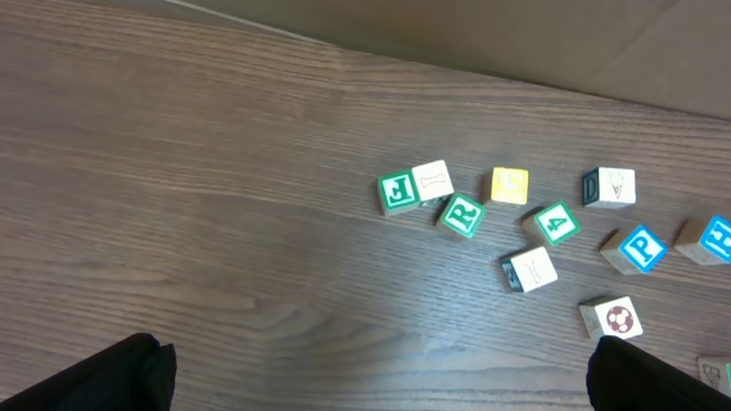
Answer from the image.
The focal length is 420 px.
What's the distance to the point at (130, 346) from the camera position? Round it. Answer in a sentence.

The distance from the camera to the point at (130, 346) is 0.09 metres.

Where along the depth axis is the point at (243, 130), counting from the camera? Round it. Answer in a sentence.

Seen from the camera, the point at (243, 130) lies at a depth of 0.40 metres.

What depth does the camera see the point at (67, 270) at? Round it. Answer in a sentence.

The distance from the camera to the point at (67, 270) is 0.38 metres.

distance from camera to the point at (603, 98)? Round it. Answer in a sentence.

By my estimate, the point at (603, 98) is 0.40 metres from the camera.

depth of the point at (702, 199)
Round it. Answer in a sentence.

Seen from the camera, the point at (702, 199) lies at a depth of 0.38 metres.

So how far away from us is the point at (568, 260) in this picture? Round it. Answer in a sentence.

The point at (568, 260) has a depth from the camera of 0.37 metres.

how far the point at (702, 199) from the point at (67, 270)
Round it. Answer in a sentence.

In the real scene, the point at (702, 199) and the point at (67, 270) are separated by 0.59 metres, point to point.

